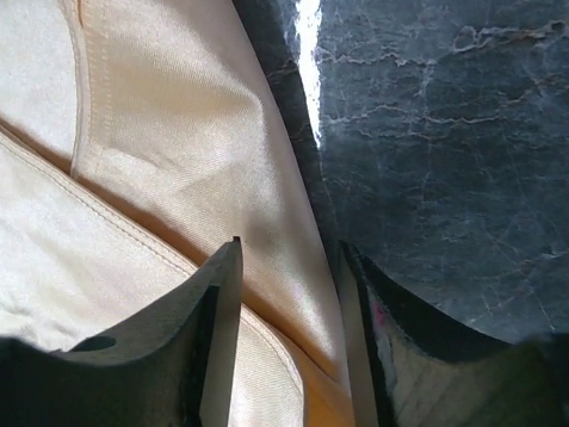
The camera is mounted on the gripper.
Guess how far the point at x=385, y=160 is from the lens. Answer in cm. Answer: about 13.3 cm
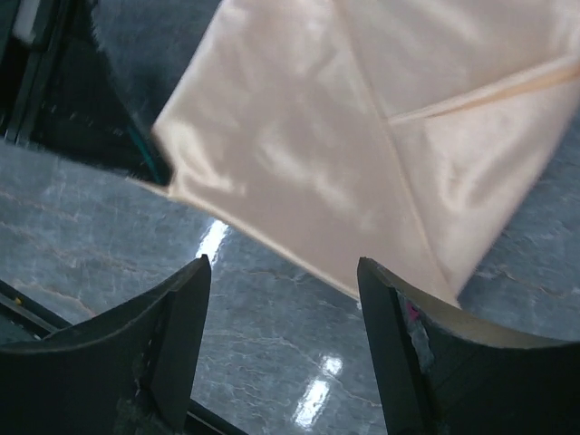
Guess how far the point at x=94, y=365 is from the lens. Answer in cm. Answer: about 6.1 cm
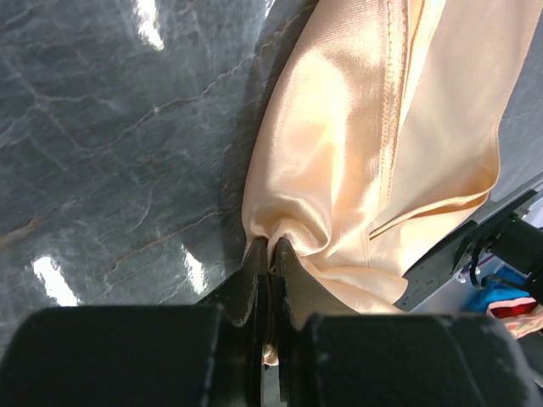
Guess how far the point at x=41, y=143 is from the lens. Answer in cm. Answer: about 8.7 cm
